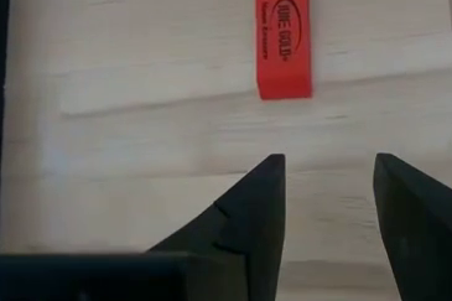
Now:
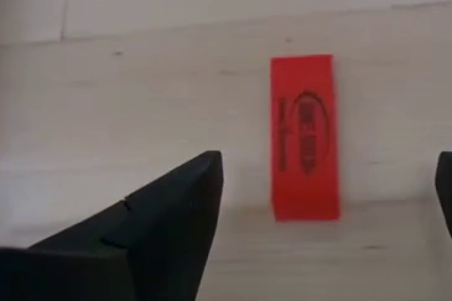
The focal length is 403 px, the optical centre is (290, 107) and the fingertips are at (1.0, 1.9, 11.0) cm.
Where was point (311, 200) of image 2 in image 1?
[288, 82]
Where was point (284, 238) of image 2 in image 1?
[268, 112]
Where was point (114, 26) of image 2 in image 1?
out of view
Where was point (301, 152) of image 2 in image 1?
[279, 44]
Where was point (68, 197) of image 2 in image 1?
[105, 89]
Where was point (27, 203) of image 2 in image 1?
[75, 96]
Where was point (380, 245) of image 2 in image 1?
[346, 115]
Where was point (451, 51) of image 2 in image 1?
out of view
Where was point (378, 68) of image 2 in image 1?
out of view
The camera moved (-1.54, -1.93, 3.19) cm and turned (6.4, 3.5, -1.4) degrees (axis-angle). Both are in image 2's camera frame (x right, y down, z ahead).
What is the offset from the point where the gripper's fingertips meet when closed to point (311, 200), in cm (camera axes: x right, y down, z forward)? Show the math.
Same point in image 1: (288, 82)
Lens distortion: small
With the camera's turn undone = (288, 82) rotated by (-6.4, -3.5, 1.4) degrees = (263, 127)
Shift in y = 127 - 200 = -73 px
Pixels from centre = 127 - 107 = 20 px
Depth = (focal length · move down - pixels from centre · move ahead) / shift = (403 · (-1.93) - 20 · 3.19) / (-73) = (-777.79 - 63.8) / (-73) = -841.59 / (-73) = 11.5 cm
Right of the camera = (x - centre x) · depth / focal length = (311 - 290) · 11.5 / 403 = 0.6 cm
Down from the camera = (y - centre y) · depth / focal length = (200 - 107) · 11.5 / 403 = 2.7 cm
From the fingertips = (right, down, depth) - fingertips = (0.6, 2.7, 11.5) - (1.0, 1.9, 11.0) = (-0.4, 0.8, 0.5) cm
If I closed now, would that point be between the fingertips? yes
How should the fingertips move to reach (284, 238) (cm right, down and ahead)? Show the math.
Same point in image 1: (268, 112)
Lens distortion: small
With the camera's turn undone = (268, 112) rotated by (-6.4, -3.5, 1.4) degrees = (242, 157)
Shift in y = 157 - 238 = -81 px
Pixels from centre = 157 - 107 = 50 px
Depth = (focal length · move down - pixels from centre · move ahead) / shift = (403 · (-1.93) - 50 · 3.19) / (-81) = (-777.79 - 159.5) / (-81) = -937.29 / (-81) = 11.6 cm
Right of the camera = (x - centre x) · depth / focal length = (284 - 290) · 11.6 / 403 = -0.2 cm
Down from the camera = (y - centre y) · depth / focal length = (238 - 107) · 11.6 / 403 = 3.8 cm
From the fingertips = (right, down, depth) - fingertips = (-0.2, 3.8, 11.6) - (1.0, 1.9, 11.0) = (-1.2, 1.9, 0.6) cm
If I closed now, would that point be between the fingertips? no
